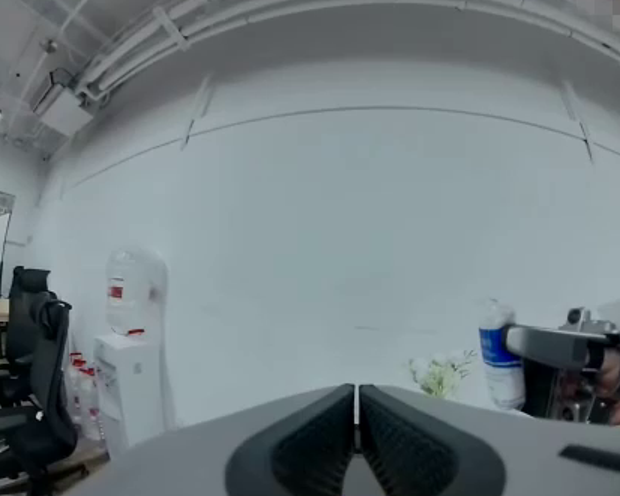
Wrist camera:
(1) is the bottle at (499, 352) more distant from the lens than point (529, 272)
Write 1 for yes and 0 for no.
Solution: 0
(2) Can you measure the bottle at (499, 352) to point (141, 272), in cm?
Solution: 150.4cm
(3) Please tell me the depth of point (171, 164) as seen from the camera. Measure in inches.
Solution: 57.7in
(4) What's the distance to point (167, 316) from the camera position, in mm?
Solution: 1206mm
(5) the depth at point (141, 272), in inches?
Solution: 45.6in
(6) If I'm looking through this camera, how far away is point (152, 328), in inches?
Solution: 46.1in
